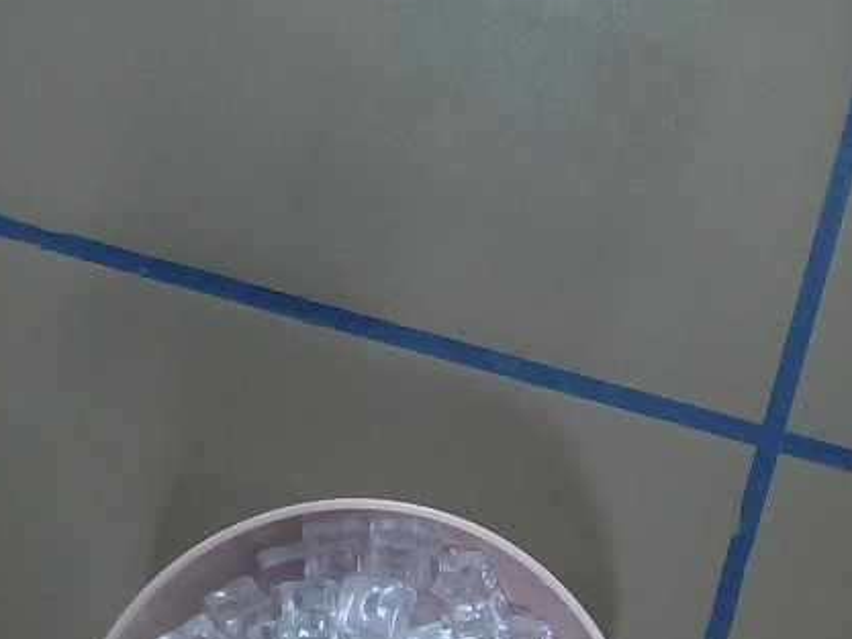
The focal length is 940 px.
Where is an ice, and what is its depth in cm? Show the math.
Pixel: (374, 605)
Edges: (337, 603), (409, 615)
Size in the image = √((409 − 337)² + (615 − 603)²) = 73 px
Real size ≈ 2.8 cm
Distance from the camera = focal length × real size ÷ size in the image = 940 × 2.8 ÷ 73 = 36.1 cm
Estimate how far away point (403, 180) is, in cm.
42.7
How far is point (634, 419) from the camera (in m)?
0.42
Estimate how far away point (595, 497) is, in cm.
42.2
